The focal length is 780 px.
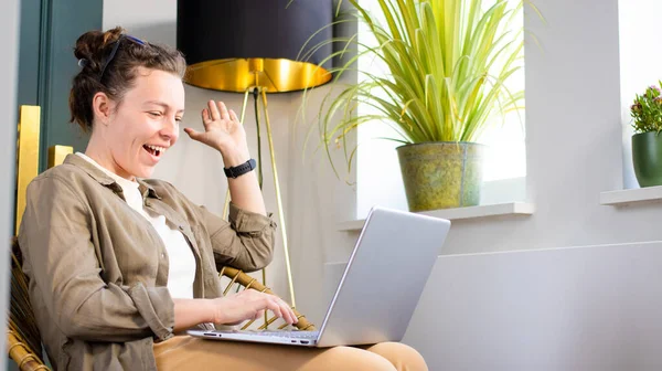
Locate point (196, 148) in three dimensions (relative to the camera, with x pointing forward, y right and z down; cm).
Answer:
(298, -51, -14)

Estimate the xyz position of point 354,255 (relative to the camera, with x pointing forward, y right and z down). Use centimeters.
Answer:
(123, 4, 11)

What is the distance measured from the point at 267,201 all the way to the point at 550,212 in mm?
1257

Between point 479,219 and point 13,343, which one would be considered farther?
point 479,219

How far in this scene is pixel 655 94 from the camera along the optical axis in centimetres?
191

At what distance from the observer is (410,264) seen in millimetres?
1377

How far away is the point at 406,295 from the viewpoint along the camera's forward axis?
4.67ft

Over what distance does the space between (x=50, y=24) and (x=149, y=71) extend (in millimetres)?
966

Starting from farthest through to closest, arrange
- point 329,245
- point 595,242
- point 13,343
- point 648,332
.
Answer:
point 329,245
point 595,242
point 648,332
point 13,343

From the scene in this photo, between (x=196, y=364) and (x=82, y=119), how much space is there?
69 centimetres

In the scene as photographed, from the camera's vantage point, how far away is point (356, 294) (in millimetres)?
1273

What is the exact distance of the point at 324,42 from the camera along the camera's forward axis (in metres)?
2.75

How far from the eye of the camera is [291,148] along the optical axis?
3.17m

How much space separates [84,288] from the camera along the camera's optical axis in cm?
132

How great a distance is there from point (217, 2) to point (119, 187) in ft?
3.89

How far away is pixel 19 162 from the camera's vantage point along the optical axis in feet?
7.34

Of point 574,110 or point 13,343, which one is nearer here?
point 13,343

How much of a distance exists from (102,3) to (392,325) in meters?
1.73

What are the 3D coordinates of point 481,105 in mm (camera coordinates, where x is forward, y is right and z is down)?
(2459, 473, -251)

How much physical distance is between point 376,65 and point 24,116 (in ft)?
4.05

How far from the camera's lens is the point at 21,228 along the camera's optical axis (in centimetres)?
148

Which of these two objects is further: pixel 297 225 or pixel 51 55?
pixel 297 225

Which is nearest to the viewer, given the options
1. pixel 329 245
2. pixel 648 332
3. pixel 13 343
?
pixel 13 343
